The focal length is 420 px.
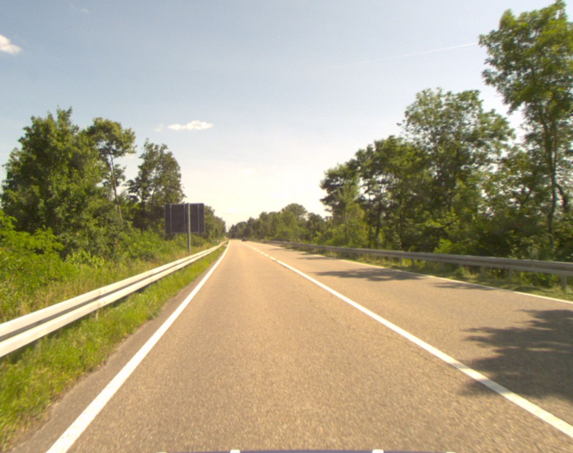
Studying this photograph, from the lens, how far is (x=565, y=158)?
23.8 metres

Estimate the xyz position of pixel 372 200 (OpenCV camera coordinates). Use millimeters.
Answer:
(8636, -2638, 46038)

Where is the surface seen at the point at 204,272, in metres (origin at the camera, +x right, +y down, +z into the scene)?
(-3.82, 2.10, 18.86)

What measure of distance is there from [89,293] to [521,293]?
11.0 metres

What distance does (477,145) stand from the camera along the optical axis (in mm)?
29881

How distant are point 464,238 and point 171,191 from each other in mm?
29919

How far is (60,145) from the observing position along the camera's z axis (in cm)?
2058

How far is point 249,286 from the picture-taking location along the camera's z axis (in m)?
13.9

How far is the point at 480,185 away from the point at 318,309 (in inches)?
1018

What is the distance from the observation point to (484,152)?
32.3 m

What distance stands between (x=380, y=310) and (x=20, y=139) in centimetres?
2085

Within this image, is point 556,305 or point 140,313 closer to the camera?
point 140,313

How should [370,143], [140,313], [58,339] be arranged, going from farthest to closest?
1. [370,143]
2. [140,313]
3. [58,339]

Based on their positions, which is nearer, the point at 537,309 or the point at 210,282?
the point at 537,309

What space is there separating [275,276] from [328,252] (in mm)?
20186

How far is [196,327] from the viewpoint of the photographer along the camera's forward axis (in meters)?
7.68

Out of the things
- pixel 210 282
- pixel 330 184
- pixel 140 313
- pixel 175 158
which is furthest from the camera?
pixel 330 184

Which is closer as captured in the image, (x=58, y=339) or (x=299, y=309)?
(x=58, y=339)

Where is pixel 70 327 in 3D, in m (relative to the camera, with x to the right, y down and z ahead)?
(-2.93, 1.36, 5.32)

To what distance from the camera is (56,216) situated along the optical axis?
67.3ft

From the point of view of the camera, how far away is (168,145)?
44.0 meters

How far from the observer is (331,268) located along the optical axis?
21.1 meters

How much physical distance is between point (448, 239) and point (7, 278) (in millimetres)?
23510
